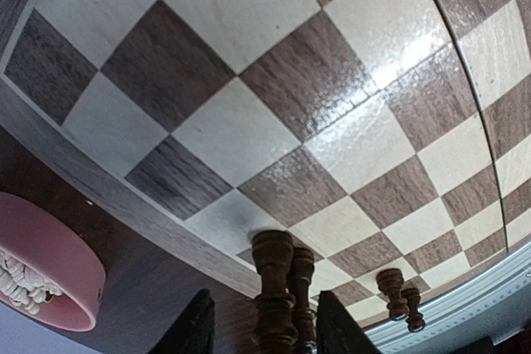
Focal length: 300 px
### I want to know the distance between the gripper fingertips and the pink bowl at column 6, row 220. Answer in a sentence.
The fingertips are 6.2 in from the pink bowl.

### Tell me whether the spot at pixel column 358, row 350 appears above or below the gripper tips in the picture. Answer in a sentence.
The spot at pixel column 358, row 350 appears below the gripper tips in the picture.

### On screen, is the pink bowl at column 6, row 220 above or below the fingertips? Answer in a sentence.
In the image, the pink bowl at column 6, row 220 is above the fingertips.

